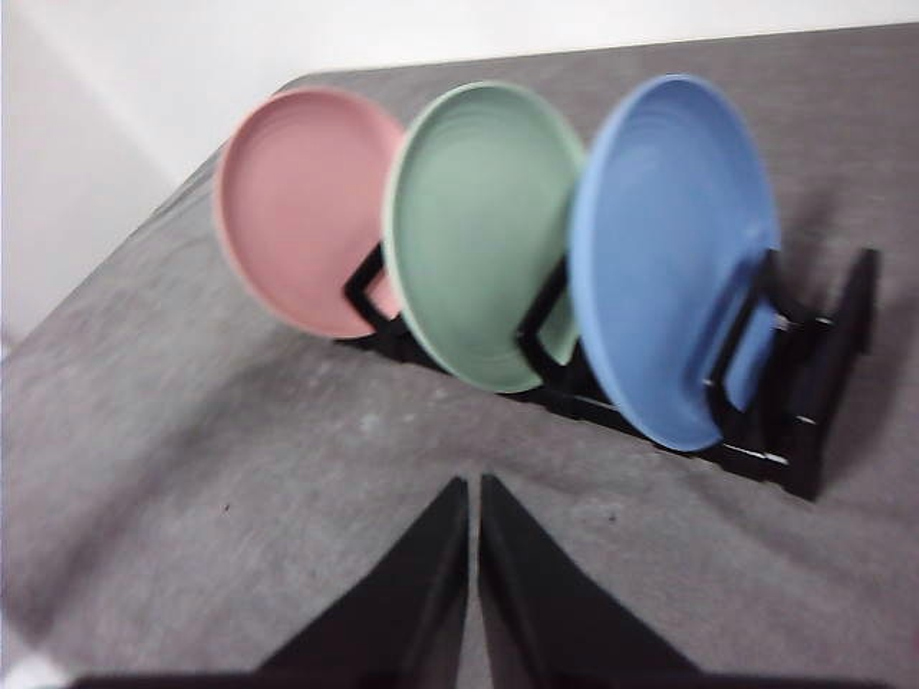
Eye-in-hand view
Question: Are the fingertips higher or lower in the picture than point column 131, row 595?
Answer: Higher.

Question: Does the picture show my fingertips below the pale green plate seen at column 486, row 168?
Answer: Yes.

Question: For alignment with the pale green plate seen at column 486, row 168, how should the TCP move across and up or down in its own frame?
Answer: 0.4 inches to the right, 1.0 inches up.

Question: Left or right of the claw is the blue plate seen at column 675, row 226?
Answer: Right.

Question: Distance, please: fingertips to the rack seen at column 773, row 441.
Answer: 11.7 inches.

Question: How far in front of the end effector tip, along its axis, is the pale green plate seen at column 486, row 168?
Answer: 13.3 inches.

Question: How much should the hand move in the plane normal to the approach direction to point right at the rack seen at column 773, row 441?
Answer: 6.7 inches to the right, 4.4 inches down.

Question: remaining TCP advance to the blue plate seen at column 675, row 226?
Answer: 10.7 inches.

